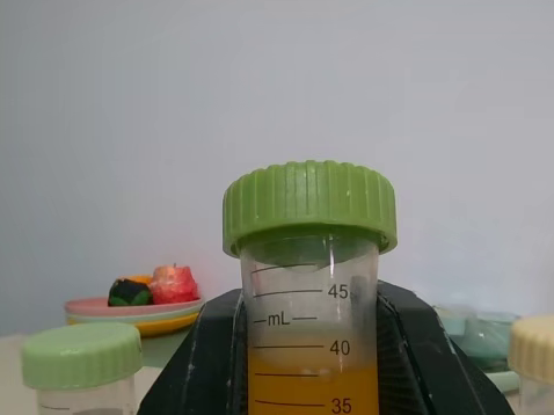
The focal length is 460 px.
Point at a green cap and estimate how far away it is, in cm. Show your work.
Location: (85, 355)
Opposite edges: (22, 361), (140, 351)
Apparent span = sqrt((140 - 22)^2 + (361 - 351)^2) = 118 px
Physical span ≈ 3.4 cm
Distance = focal length * physical span / apparent span = 460 * 3.4 / 118 = 13.3 cm
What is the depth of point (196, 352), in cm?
7.5
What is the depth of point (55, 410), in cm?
13.0
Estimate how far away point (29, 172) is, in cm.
84.5
